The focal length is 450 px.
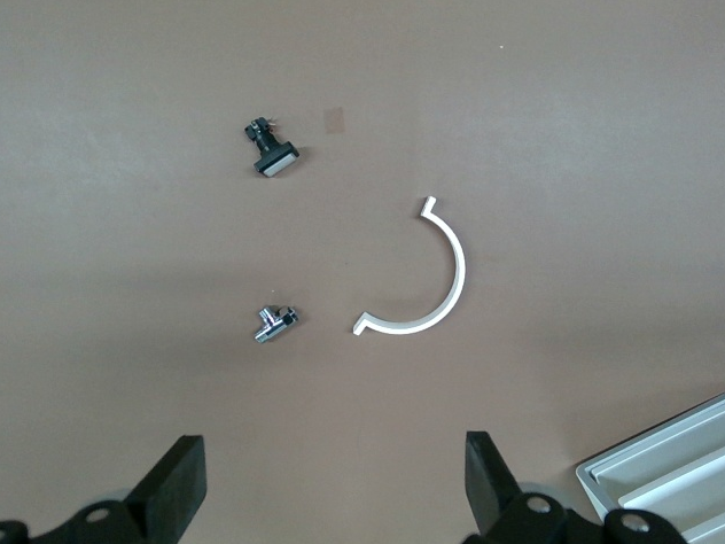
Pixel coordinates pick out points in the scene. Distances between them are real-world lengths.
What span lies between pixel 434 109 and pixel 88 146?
1.386 ft

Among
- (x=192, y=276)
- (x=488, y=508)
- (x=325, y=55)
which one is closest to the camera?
(x=488, y=508)

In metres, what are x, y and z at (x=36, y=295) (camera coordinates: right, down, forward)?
(-0.422, 0.030, 0.571)

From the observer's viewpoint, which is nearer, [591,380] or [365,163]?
[365,163]

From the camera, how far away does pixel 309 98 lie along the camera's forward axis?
0.533 m

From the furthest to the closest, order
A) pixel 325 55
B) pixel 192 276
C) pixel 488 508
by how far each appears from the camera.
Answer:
pixel 192 276 > pixel 325 55 > pixel 488 508

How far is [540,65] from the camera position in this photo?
526 mm

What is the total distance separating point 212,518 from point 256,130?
53.0 cm

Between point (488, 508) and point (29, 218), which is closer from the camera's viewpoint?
point (488, 508)

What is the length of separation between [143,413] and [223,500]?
0.540 ft

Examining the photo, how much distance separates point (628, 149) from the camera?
54.1 cm

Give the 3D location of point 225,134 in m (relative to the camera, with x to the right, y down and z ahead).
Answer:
(-0.166, -0.166, 0.539)

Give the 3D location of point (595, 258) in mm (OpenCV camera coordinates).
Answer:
(298, -17, 563)

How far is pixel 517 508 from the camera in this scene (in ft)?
0.338

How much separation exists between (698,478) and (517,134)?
1.492 ft

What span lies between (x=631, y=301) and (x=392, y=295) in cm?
31.1

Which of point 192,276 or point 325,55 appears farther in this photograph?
point 192,276

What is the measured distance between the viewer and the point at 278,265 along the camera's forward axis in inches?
22.26

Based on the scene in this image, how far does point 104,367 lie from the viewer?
0.587 metres

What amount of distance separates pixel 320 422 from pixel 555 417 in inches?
12.56

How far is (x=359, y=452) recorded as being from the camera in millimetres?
606

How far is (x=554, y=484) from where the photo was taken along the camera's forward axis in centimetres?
61.3

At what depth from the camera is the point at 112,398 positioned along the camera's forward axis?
23.35 inches
